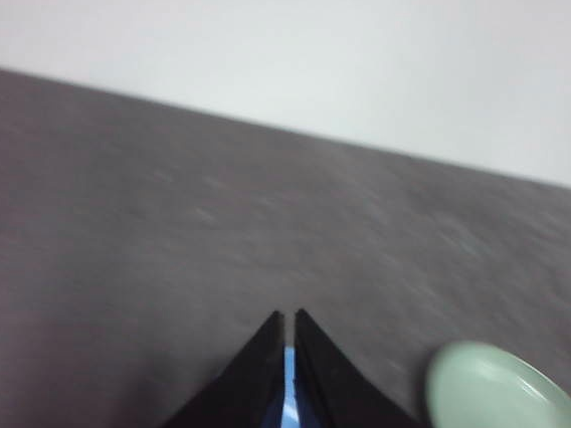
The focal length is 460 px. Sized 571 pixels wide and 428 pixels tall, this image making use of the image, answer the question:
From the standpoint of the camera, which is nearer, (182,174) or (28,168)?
(28,168)

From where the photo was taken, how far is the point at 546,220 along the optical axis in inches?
35.11

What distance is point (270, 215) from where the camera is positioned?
0.599m

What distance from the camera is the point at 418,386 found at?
1.535 feet

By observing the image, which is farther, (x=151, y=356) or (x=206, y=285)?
(x=206, y=285)

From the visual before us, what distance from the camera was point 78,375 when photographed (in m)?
0.356

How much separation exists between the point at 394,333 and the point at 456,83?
521mm

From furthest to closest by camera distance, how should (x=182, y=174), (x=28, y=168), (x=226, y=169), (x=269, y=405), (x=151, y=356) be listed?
1. (x=226, y=169)
2. (x=182, y=174)
3. (x=28, y=168)
4. (x=151, y=356)
5. (x=269, y=405)

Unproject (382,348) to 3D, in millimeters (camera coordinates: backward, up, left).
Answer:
(-489, -144, -104)

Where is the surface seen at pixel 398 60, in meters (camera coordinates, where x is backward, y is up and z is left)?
(-0.773, 0.260, -0.191)

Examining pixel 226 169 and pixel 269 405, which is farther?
pixel 226 169

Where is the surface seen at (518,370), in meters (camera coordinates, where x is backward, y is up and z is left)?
(-0.511, -0.175, -0.261)

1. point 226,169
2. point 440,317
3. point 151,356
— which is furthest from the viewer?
point 226,169

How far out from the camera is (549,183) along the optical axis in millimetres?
1059

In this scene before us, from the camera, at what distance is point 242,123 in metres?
0.769

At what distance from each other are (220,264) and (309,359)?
0.413m

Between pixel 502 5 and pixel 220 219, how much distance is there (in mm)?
588

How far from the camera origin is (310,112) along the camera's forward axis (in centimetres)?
80.0

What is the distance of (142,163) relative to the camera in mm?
586

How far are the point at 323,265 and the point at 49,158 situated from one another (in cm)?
34.4

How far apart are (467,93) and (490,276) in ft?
1.195

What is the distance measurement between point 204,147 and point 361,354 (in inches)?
14.53

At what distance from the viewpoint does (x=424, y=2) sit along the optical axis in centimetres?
71.8
